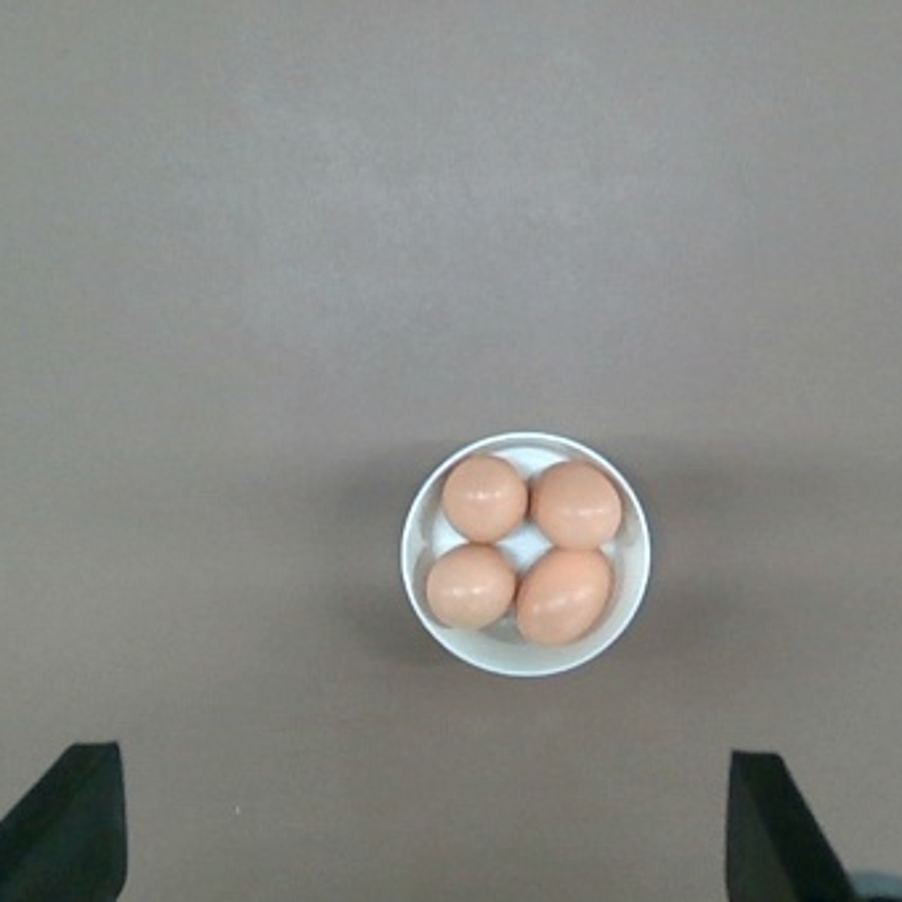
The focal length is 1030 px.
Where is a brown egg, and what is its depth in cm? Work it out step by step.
Location: (569, 582)
Edges: (565, 550), (565, 643)
Apparent size = 643 - 550 = 93 px
Actual size ≈ 4.5 cm
Depth = focal length × actual size / apparent size = 1030 × 4.5 / 93 = 49.8 cm
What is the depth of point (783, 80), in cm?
52.2
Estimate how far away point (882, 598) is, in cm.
54.7
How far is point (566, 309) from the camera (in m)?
0.531
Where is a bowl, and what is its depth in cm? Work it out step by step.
Location: (492, 648)
Edges: (401, 554), (648, 554)
Apparent size = 648 - 401 = 247 px
Actual size ≈ 12.1 cm
Depth = focal length × actual size / apparent size = 1030 × 12.1 / 247 = 50.5 cm
